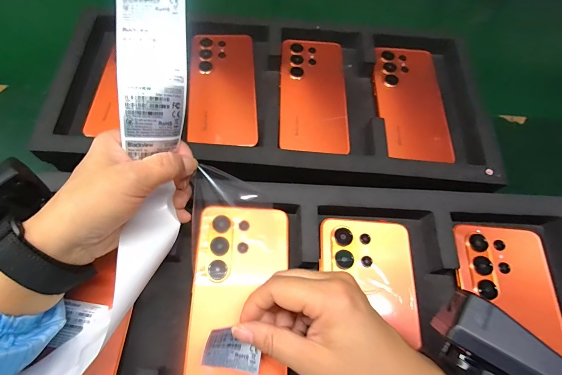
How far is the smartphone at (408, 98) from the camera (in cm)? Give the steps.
Opposite edges: (397, 48), (423, 161)
True span across the view ≈ 13.7 cm
Span in the image = √((423 - 397)² + (161 - 48)²) = 116 px
Focal length ≈ 310 px
Depth = focal length · true span / span in the image = 310 · 13.7 / 116 = 36.6 cm
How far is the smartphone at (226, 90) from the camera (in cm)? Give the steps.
Opposite edges: (222, 34), (222, 145)
True span across the view ≈ 13.0 cm
Span in the image = 145 - 34 = 111 px
Depth = focal length · true span / span in the image = 310 · 13.0 / 111 = 36.3 cm
